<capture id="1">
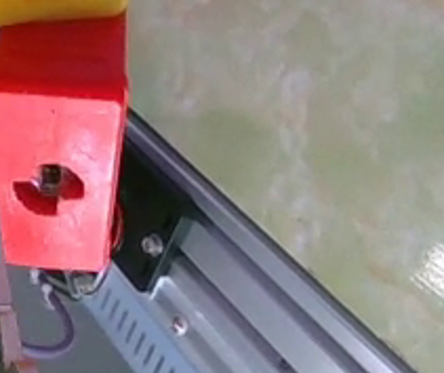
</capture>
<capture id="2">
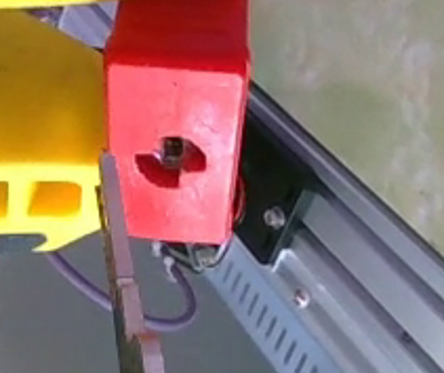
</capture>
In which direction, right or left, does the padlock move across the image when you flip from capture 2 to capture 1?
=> left
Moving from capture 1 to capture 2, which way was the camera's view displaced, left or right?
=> left
